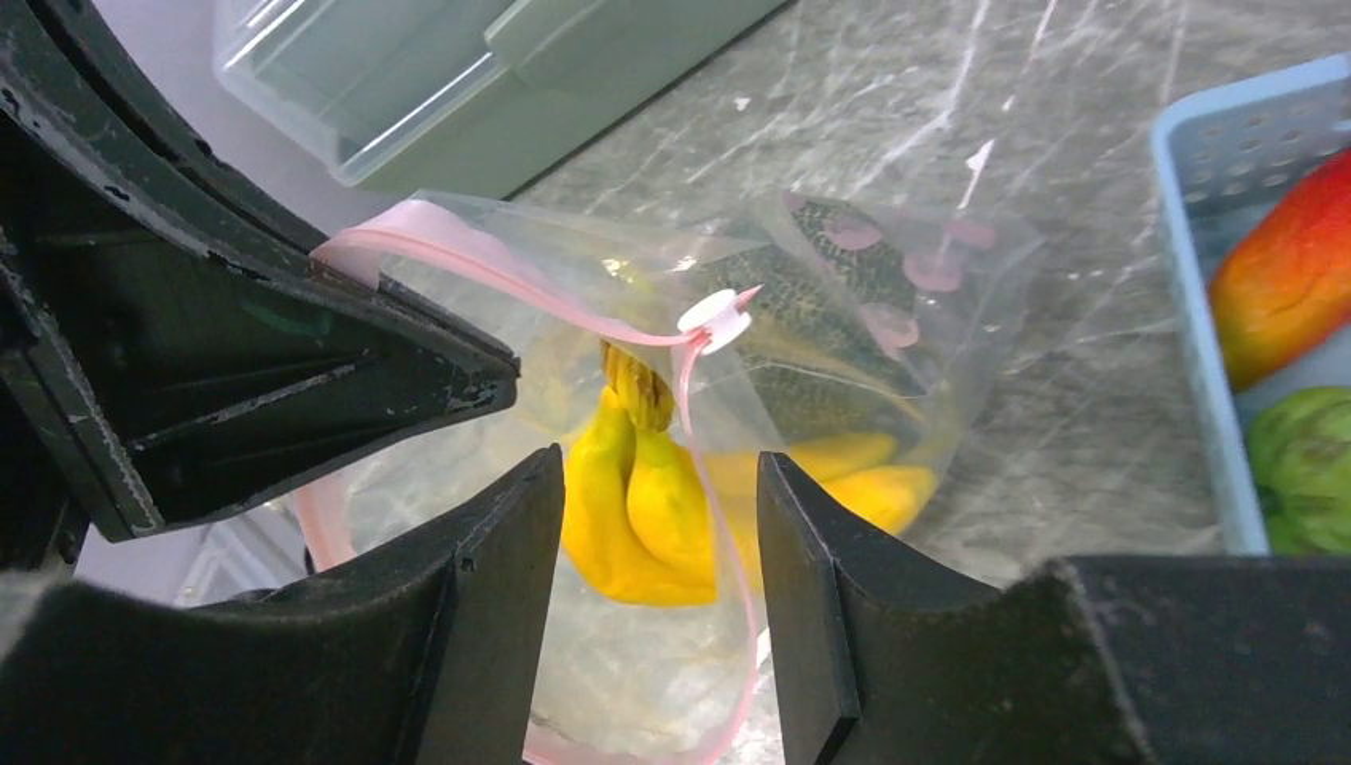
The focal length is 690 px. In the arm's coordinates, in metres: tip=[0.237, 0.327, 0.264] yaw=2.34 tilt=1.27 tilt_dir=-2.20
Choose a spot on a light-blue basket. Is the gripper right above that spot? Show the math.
Light-blue basket: at (1240, 139)
Where the gripper would land: (915, 567)
Error right in the picture ≈ 0.166 m
Error up in the picture ≈ 0.161 m
Picture right, in the arm's axes = (cos(yaw), sin(yaw)) = (cos(2.34), sin(2.34)) = (-0.696, 0.718)
Picture up, in the arm's axes = (-sin(yaw), cos(yaw)) = (-0.718, -0.696)
Move = error right · picture right + error up · picture up = 0.166 · (-0.696, 0.718) + 0.161 · (-0.718, -0.696) = (-0.231, 0.007) m
Goal = tip + move = (0.237, 0.327) + (-0.231, 0.007) = (0.006, 0.334) m
Length of the move = √((-0.231)² + 0.007²) = 0.231 m
Lined up (within 0.02 m)? 0.231 ≥ 0.02, so no
